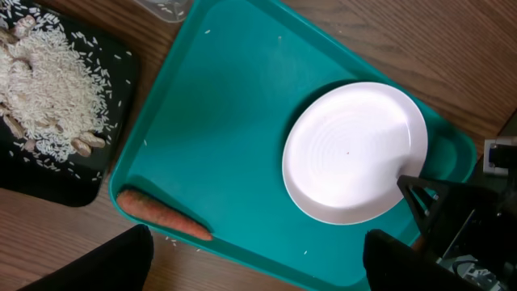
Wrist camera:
I'm curious, is the white plate near (356, 145) narrower than 40 cm?
yes

Moving the teal tray near (254, 61) toward the white plate near (356, 145): up or down, as seen in the picture?
down

Moving the teal tray near (254, 61) toward the carrot: up or down, as seen in the picture?
down

The white plate near (356, 145) doesn't move. Which way, right or left, does the carrot need to travel in the image to reach it?
right

Look at the carrot: is the teal tray near (254, 61) to its left or its right in the photo?
right

